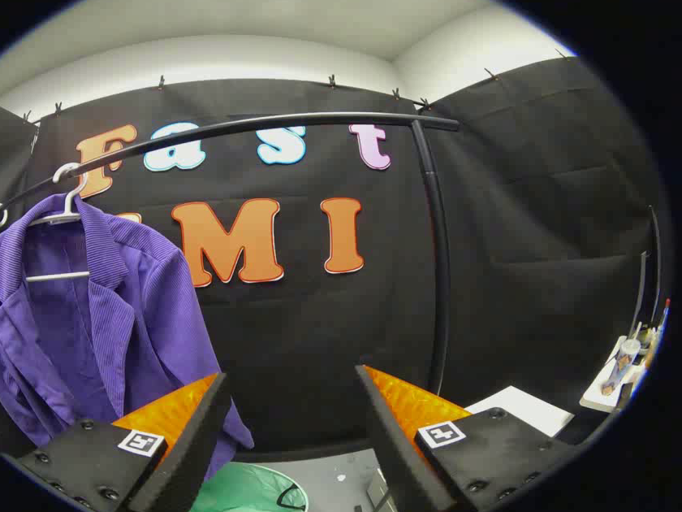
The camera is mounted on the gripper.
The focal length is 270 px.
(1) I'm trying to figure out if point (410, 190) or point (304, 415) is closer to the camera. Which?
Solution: point (304, 415)
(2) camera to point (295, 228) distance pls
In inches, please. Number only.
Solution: 36.8
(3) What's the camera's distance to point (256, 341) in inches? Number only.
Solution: 33.6
